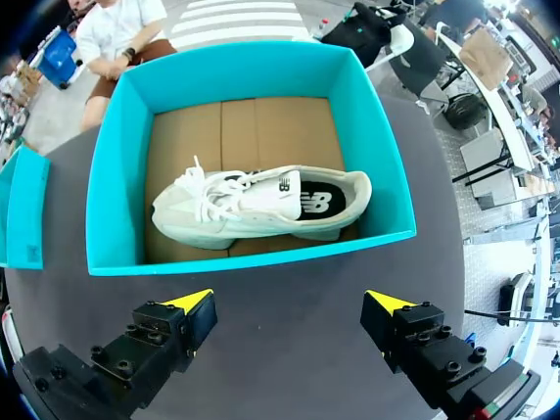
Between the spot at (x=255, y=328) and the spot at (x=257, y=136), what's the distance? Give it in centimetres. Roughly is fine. 32
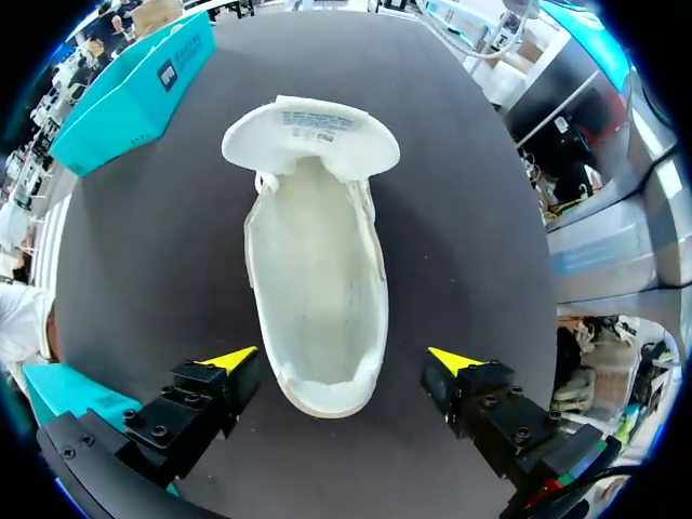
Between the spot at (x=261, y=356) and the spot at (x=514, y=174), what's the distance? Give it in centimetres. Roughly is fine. 46
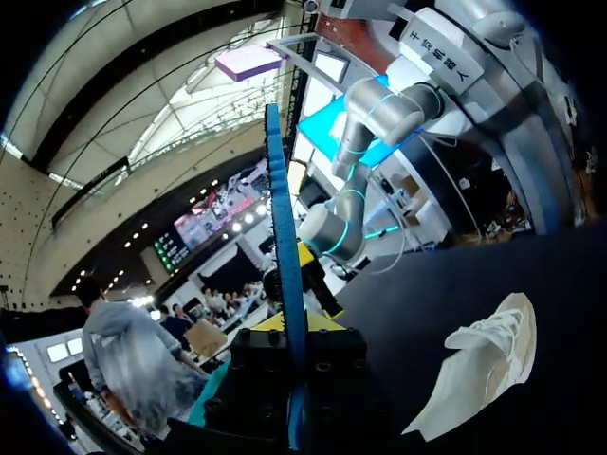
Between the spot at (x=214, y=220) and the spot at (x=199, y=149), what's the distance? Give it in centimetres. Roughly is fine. 247
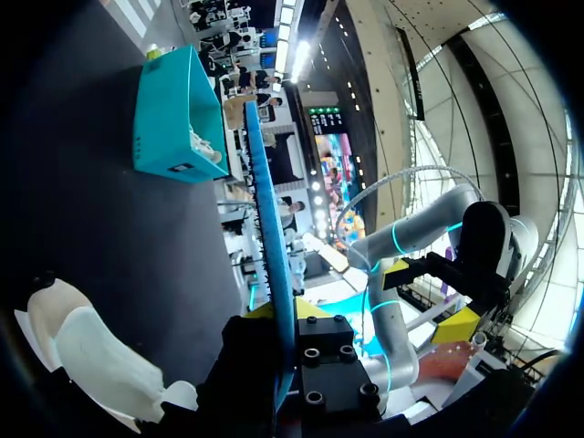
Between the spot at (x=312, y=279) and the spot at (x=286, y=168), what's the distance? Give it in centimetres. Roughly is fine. 387
